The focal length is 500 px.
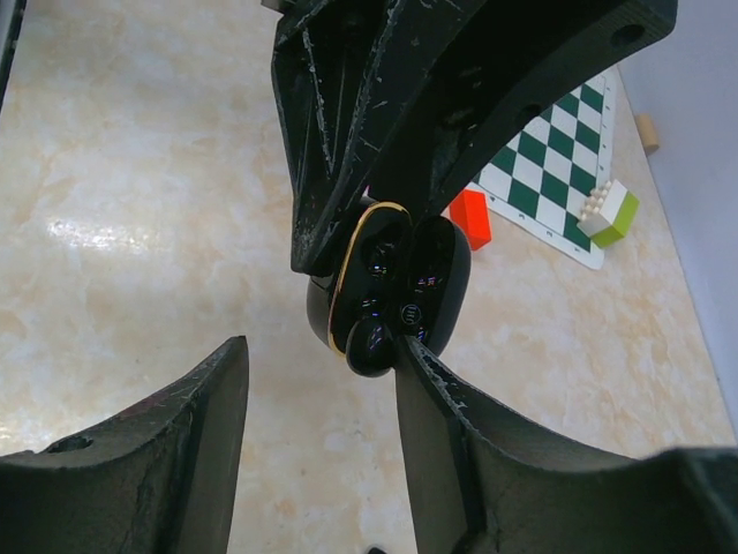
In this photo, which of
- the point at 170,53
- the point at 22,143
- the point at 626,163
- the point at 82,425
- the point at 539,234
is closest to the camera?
the point at 82,425

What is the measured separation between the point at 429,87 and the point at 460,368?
30.1cm

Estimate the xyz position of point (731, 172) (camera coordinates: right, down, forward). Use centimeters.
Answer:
(42.4, -12.2, 60.9)

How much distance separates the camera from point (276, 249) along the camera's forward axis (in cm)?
39.3

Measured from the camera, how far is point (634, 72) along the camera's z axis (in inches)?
28.99

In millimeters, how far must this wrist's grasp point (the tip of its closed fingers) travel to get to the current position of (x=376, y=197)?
59

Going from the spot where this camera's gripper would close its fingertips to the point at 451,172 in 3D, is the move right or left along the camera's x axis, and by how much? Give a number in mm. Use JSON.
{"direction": "right", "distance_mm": 40}

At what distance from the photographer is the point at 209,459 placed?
0.313 feet

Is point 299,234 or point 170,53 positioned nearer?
point 299,234

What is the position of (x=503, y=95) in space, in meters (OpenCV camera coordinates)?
(0.038, -0.052, 0.146)

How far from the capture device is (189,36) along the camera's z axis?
16.93 inches

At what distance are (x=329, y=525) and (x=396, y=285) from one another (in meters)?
0.242

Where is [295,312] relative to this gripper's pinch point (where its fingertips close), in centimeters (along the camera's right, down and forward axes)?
(-4.3, 0.6, 23.3)

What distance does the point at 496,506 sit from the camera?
6.1cm

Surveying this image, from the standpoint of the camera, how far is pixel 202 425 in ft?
0.294

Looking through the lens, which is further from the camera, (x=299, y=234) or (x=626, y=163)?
(x=626, y=163)

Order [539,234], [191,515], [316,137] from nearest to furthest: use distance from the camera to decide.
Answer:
[191,515]
[316,137]
[539,234]

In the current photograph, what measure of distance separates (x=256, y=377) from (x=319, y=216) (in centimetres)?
21.7

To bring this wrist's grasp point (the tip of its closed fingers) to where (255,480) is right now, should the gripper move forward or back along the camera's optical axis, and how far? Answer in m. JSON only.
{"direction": "forward", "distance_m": 0.177}

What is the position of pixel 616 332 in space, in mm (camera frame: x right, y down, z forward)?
(253, 58, 528)

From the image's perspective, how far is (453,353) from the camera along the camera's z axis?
1.412ft

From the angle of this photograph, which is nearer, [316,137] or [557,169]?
[316,137]

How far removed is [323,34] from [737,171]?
630mm

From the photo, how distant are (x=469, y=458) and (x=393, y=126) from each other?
97 mm

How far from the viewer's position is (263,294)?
0.375m

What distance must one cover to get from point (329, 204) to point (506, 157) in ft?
1.437

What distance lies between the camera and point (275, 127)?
43.5cm
